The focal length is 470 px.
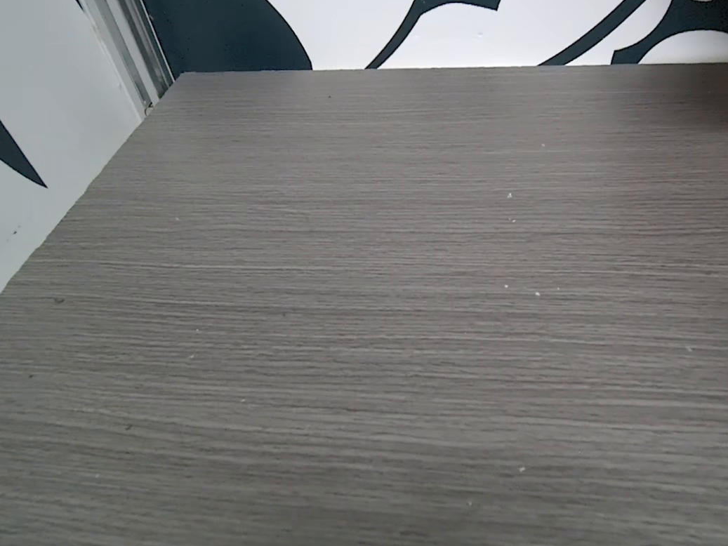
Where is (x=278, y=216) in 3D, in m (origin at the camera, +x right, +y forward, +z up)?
(-0.049, 0.290, 0.031)

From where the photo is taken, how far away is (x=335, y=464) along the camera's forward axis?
17.8 cm

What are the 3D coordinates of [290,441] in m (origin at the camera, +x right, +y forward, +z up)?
(-0.029, 0.188, -0.064)

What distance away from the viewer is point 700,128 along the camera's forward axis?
0.294 metres

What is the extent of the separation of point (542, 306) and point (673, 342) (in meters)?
0.056

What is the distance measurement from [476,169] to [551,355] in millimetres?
137

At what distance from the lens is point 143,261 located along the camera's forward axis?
0.910ft

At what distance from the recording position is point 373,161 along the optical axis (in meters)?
0.318

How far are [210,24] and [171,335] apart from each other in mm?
324

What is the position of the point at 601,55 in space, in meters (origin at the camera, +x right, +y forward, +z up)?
(0.205, 0.403, 0.173)

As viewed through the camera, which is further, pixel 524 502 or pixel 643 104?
pixel 643 104

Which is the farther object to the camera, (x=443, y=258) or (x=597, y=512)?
(x=443, y=258)

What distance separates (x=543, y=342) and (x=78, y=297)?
0.240m

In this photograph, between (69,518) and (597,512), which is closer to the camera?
(597,512)

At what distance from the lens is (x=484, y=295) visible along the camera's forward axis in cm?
22.4

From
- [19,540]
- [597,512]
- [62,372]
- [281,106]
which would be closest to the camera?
[597,512]

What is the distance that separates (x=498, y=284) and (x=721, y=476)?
114 millimetres

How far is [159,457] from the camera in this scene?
19.1 centimetres

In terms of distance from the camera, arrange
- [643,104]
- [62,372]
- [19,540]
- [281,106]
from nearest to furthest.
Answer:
[19,540], [62,372], [643,104], [281,106]

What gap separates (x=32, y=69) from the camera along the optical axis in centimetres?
38.2

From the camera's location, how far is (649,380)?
18.2 centimetres

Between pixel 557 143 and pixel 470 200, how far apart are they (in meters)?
0.079

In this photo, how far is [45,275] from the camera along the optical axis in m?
0.280
